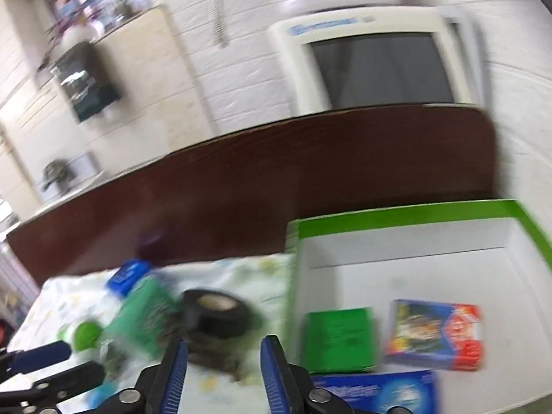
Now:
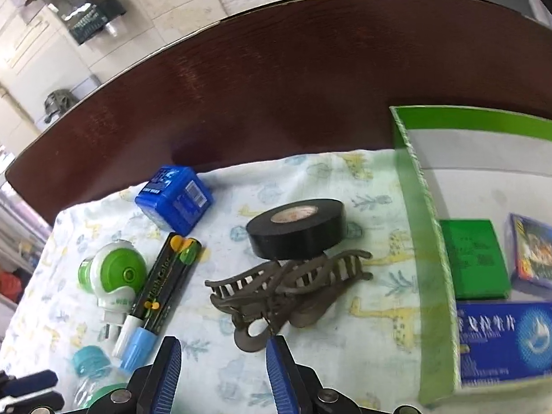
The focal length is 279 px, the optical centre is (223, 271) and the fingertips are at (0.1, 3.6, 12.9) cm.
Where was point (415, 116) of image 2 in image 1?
[314, 226]
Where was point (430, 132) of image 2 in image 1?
[330, 236]
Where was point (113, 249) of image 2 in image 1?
[86, 319]
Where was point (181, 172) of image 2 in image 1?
[143, 265]
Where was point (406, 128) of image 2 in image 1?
[299, 238]
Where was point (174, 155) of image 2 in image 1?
[141, 248]
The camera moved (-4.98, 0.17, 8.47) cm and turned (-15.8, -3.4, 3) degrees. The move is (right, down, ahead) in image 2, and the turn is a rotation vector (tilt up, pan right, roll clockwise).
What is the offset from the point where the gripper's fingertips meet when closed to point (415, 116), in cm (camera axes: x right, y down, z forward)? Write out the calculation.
Match in image 1: (314, 226)
Lens distortion: too large to triangulate
Estimated depth ≈ 15.7 cm
Right of the camera ≈ 15.3 cm
Down from the camera ≈ -12.4 cm
Offset = (right, down, depth) - fingertips = (15.3, -12.4, 15.7) - (0.1, 3.6, 12.9) = (15.2, -16.0, 2.8) cm
Would closing now pinch that exact spot? no
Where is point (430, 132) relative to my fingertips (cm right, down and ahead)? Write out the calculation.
Match in image 1: (330, 236)
Lens distortion: too large to triangulate
Estimated depth ≈ 16.2 cm
Right of the camera ≈ 17.3 cm
Down from the camera ≈ -11.6 cm
Offset = (right, down, depth) - fingertips = (17.3, -11.6, 16.2) - (0.1, 3.6, 12.9) = (17.2, -15.2, 3.3) cm
Would closing now pinch that exact spot? no
